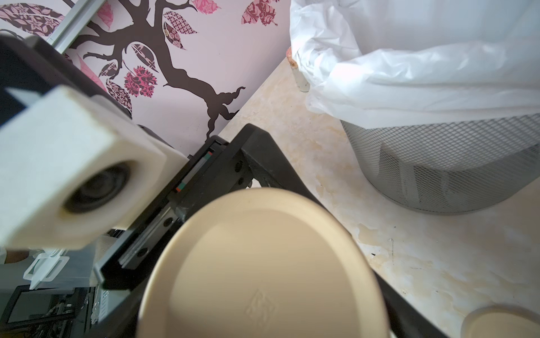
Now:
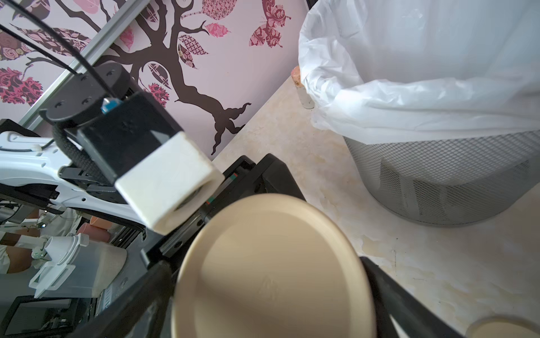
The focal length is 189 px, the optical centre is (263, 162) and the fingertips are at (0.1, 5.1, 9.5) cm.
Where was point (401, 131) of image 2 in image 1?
[408, 112]
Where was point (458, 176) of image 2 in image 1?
[465, 161]
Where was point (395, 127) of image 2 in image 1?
[401, 107]
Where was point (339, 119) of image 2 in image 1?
[335, 100]
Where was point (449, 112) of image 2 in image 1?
[469, 87]
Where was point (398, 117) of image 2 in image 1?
[405, 95]
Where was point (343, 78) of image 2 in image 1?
[341, 51]
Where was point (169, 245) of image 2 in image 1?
[130, 255]
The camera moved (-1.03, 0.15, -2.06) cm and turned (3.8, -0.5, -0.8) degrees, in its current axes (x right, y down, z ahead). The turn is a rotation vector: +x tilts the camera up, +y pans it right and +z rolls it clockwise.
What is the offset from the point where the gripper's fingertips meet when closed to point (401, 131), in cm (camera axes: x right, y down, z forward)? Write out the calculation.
In image 1: (408, 112)
Lens distortion: small
Without the rotation = (408, 112) rotated by (-3.8, 0.5, 0.8) degrees = (409, 127)
Parallax in x = 409 − 401 = 8 px, too small to triangulate
Depth ≈ 14.2 cm
Right of the camera = (x − centre x) × depth / focal length = (401 − 263) × 14.2 / 189 = 10.4 cm
Down from the camera = (y − centre y) × depth / focal length = (131 − 162) × 14.2 / 189 = -2.3 cm
From the fingertips = (right, down, depth) − fingertips = (10.4, -2.3, 14.2) − (0.1, 5.1, 9.5) = (10.3, -7.4, 4.7) cm
Would the fingertips close on that exact spot? no
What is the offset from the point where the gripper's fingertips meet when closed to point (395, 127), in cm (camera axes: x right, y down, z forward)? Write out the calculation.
In image 1: (401, 107)
Lens distortion: small
Without the rotation = (401, 107) rotated by (-3.8, 0.5, 0.8) degrees = (402, 122)
Parallax in x = 402 − 395 = 7 px, too small to triangulate
Depth ≈ 14.0 cm
Right of the camera ≈ 9.8 cm
Down from the camera ≈ -2.4 cm
From the fingertips = (right, down, depth) − fingertips = (9.8, -2.4, 14.0) − (0.1, 5.1, 9.5) = (9.7, -7.5, 4.5) cm
Would the fingertips close on that exact spot? no
